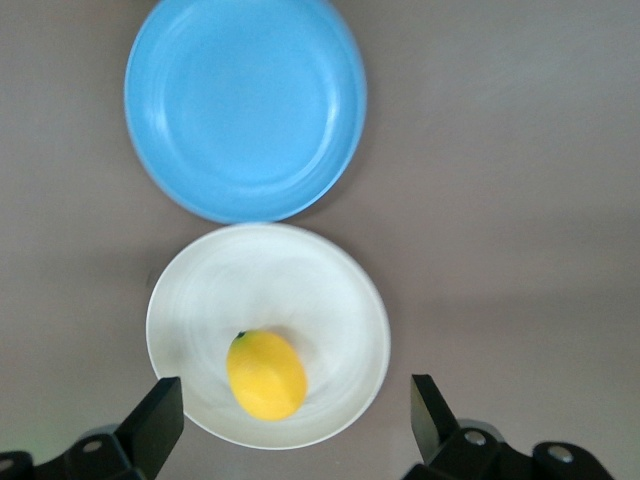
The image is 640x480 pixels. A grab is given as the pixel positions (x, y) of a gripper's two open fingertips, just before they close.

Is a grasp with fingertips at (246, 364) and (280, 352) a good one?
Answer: No

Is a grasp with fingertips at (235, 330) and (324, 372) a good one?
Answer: No

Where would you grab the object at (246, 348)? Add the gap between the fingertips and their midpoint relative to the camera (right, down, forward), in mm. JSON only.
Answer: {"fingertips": [[222, 358], [314, 388]], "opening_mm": 90, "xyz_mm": [-50, 122, 357]}

